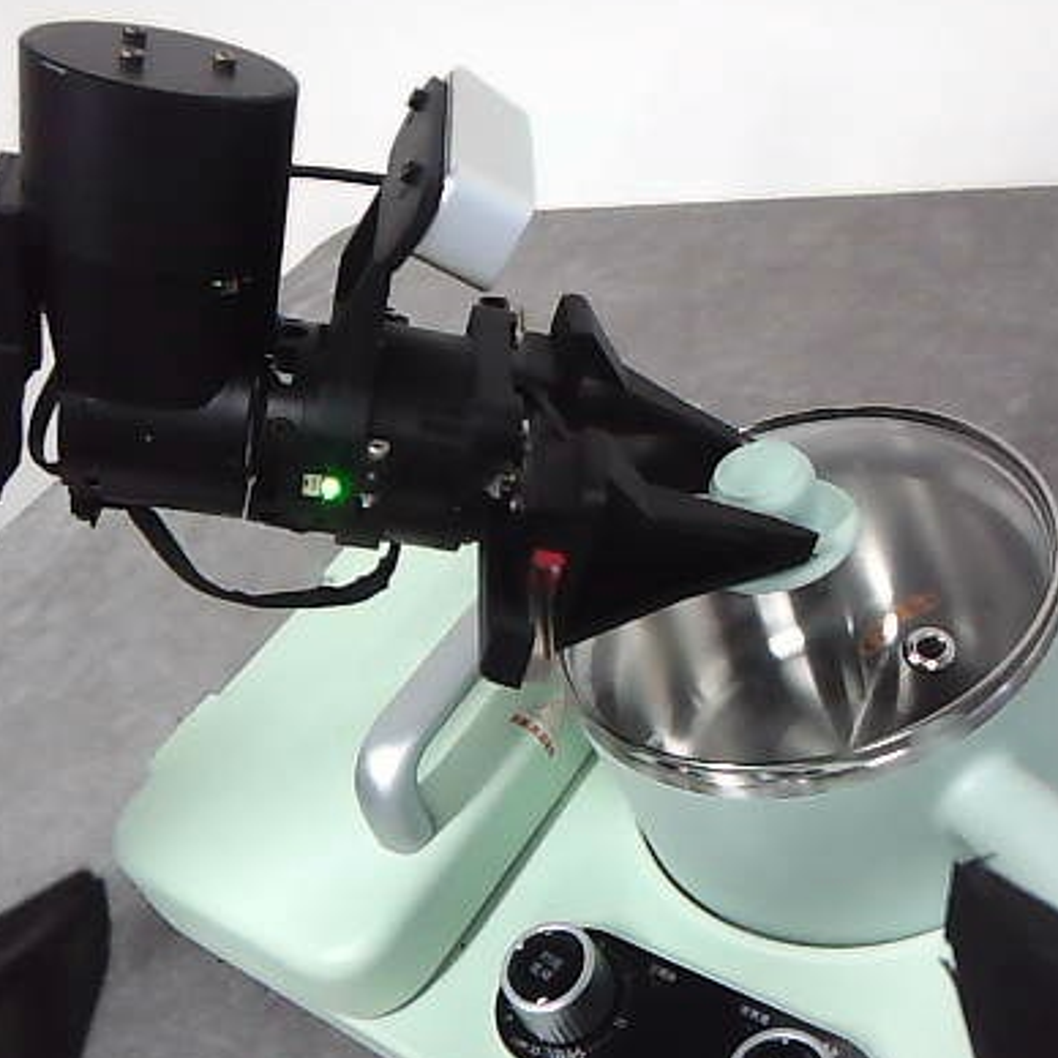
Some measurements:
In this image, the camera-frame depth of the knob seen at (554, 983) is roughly 39.3 cm.
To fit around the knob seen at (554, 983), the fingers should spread 3.4 cm.
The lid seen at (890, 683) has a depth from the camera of 35.8 cm.
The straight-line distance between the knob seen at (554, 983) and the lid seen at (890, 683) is 14.2 cm.
